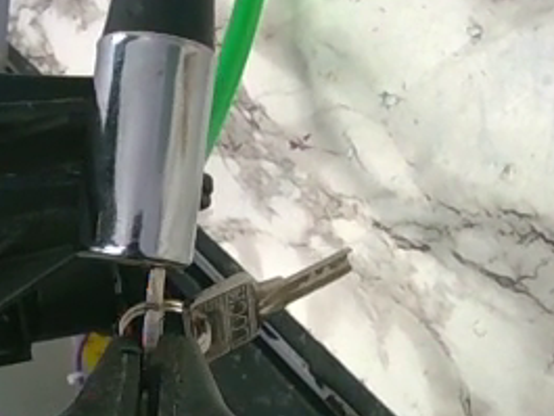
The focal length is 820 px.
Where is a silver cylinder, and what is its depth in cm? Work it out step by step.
Pixel: (153, 78)
Opposite edges: (139, 261), (157, 34)
Span in pixels = sqrt((157 - 139)**2 + (261 - 34)**2) = 228 px
Actual span ~ 3.9 cm
Depth = focal length * actual span / span in pixels = 820 * 3.9 / 228 = 14.0 cm
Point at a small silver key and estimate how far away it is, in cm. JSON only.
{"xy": [226, 312], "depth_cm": 15.7}
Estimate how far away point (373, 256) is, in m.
0.331
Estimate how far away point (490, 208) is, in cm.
27.9
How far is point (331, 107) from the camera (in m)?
0.342
